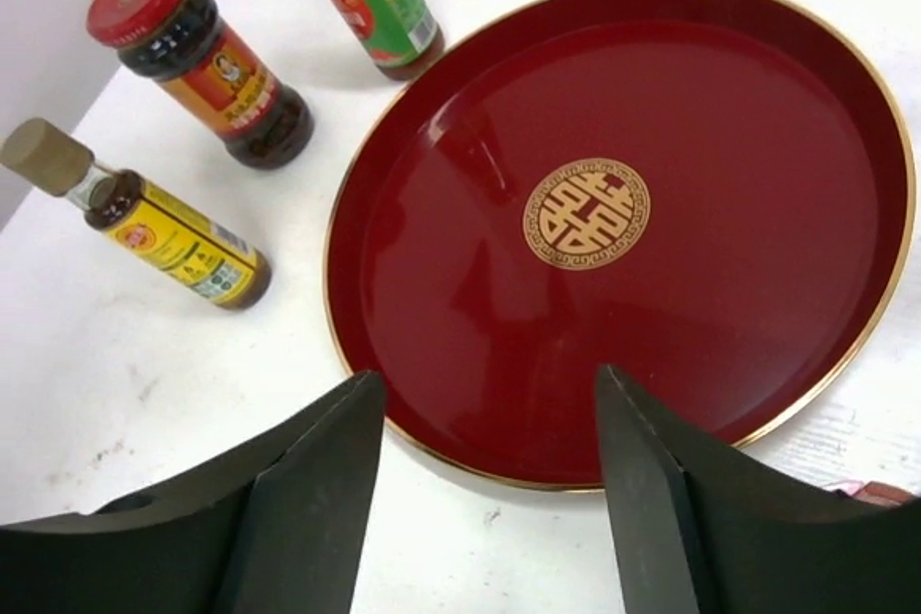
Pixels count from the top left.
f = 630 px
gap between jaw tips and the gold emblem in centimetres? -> 21cm
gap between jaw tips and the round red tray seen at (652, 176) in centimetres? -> 22cm
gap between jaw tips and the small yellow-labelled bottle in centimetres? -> 27cm
